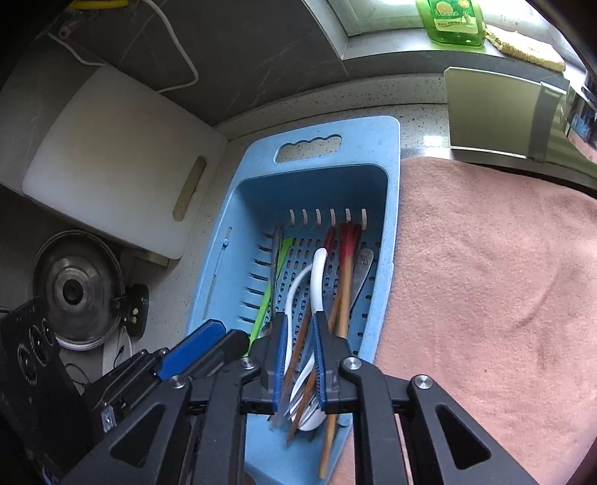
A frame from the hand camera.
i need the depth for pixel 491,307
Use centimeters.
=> 12.9 cm
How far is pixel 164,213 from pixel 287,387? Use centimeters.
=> 34.7 cm
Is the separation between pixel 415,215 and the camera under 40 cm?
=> yep
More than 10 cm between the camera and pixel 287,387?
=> yep
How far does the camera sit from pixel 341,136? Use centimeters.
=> 18.9 cm
